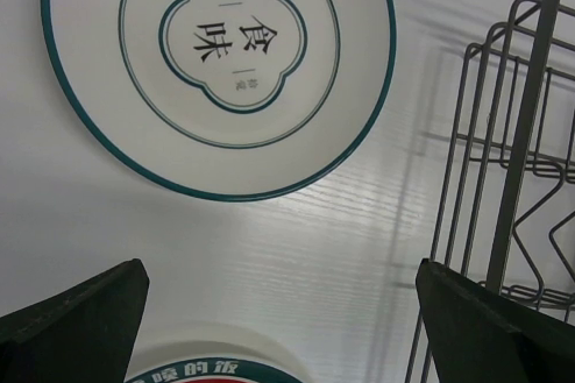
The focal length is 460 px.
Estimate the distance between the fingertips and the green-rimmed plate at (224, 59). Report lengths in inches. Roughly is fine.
7
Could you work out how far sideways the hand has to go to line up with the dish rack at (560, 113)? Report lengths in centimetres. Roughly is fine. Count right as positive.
+21
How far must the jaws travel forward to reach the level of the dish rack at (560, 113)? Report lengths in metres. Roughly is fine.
0.20
